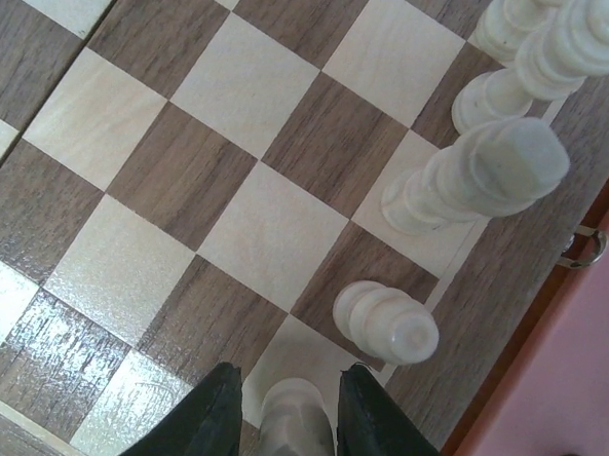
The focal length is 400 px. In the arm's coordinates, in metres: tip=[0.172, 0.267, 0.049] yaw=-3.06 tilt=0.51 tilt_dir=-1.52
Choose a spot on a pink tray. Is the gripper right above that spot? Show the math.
Pink tray: pixel (553, 408)
Where the gripper would land: (294, 388)
Offset right in the picture ≈ 0.086 m
Offset up in the picture ≈ -0.017 m
Picture right, in the arm's axes = (cos(yaw), sin(yaw)) = (cos(-3.06), sin(-3.06)) = (-0.997, -0.082)
Picture up, in the arm's axes = (-sin(yaw), cos(yaw)) = (0.082, -0.997)
Move = offset right × picture right + offset up × picture up = 0.086 × (-0.997, -0.082) + (-0.017) × (0.082, -0.997) = (-0.087, 0.010) m
Target = tip + move = (0.172, 0.267) + (-0.087, 0.010) = (0.085, 0.277) m
Distance to move = √((-0.087)² + 0.010²) = 0.088 m
Lined up (within 0.02 m)? 0.088 ≥ 0.02, so no
